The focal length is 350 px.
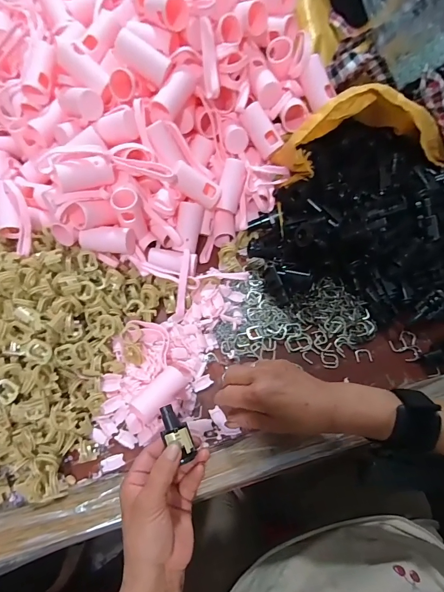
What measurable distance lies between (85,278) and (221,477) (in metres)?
0.28

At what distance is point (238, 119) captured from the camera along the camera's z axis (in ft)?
1.60

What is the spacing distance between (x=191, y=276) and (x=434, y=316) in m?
0.31

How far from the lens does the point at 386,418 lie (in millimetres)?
296

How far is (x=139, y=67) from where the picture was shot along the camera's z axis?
0.45m

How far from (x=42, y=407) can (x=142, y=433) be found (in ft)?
0.35

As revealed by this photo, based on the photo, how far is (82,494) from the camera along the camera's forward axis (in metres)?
0.32

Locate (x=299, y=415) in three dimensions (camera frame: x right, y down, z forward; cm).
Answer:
(6.9, 10.9, 30.0)

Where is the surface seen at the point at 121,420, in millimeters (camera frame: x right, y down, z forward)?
(-114, 143, 373)

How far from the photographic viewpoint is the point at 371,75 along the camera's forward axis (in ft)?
1.70

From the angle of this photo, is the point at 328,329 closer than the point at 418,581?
No

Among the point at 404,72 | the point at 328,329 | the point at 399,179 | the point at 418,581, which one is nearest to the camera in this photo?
the point at 418,581

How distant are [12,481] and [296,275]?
392 mm

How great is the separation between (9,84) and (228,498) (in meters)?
0.64

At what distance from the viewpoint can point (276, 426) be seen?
31.6 centimetres

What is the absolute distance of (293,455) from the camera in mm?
357

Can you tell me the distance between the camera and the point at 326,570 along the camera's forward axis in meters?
0.32

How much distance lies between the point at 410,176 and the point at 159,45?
1.183ft

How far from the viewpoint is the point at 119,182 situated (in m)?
0.44

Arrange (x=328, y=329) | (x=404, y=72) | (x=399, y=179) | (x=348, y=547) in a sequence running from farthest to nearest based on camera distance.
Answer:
(x=404, y=72)
(x=399, y=179)
(x=328, y=329)
(x=348, y=547)

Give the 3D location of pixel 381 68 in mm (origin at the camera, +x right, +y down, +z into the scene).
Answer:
(207, -288, 507)

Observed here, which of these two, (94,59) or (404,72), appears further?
(404,72)
